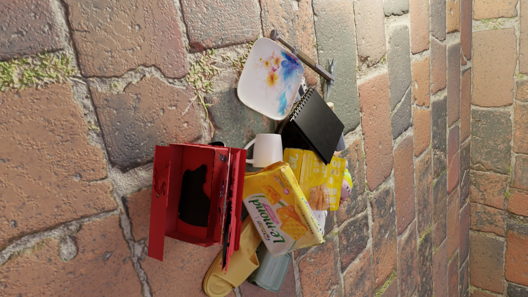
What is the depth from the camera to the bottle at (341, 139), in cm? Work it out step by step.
Edge pixels: (332, 102), (341, 151)
True size across the line of sight: about 16.3 cm
Size in the image = sqrt((341 - 332)^2 + (151 - 102)^2) = 50 px
Focal length: about 380 px
Depth = focal length * true size / size in the image = 380 * 16.3 / 50 = 123.9 cm
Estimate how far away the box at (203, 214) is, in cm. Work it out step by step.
Edge pixels: (224, 146), (225, 271)
True size across the line of sight: about 24.9 cm
Size in the image = sqrt((225 - 224)^2 + (271 - 146)^2) = 125 px
Depth = focal length * true size / size in the image = 380 * 24.9 / 125 = 75.7 cm
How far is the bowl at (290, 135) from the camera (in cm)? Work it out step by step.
Edge pixels: (286, 117), (310, 149)
True size across the line of sight: about 11.6 cm
Size in the image = sqrt((310 - 286)^2 + (149 - 117)^2) = 40 px
Depth = focal length * true size / size in the image = 380 * 11.6 / 40 = 110.2 cm
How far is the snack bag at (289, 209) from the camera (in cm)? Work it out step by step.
Edge pixels: (262, 169), (301, 248)
True size across the line of sight: about 22.5 cm
Size in the image = sqrt((301 - 262)^2 + (248 - 169)^2) = 88 px
Depth = focal length * true size / size in the image = 380 * 22.5 / 88 = 97.2 cm
